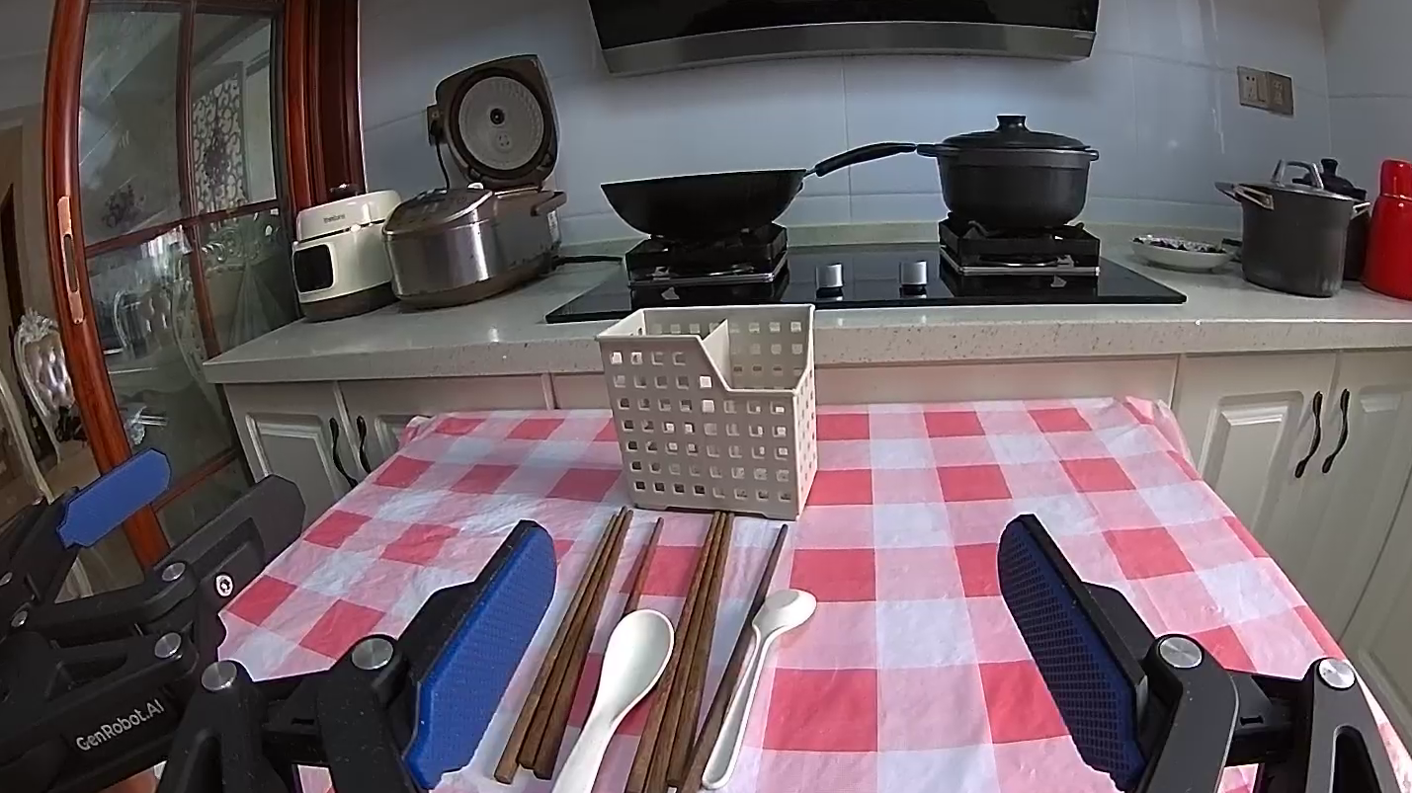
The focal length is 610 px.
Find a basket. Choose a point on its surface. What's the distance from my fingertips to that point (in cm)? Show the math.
Where the fingertips would meet: pixel (783, 535), depth ~ 12.9 cm
Basket: pixel (711, 388), depth ~ 43.1 cm
Forward = object depth - fingertip depth = 43.1 - 12.9 = 30.2 cm
Right of the fingertips ~ -4.8 cm
Down from the fingertips ~ -2.1 cm
Distance = sqrt(forward**2 + right**2 + down**2) = sqrt(30.2**2 + (-4.8)**2 + (-2.1)**2) = 30.7 cm
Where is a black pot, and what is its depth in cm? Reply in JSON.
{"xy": [1293, 223], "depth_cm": 63.0}
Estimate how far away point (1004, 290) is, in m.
0.715
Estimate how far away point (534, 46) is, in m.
1.106
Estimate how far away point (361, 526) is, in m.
0.456
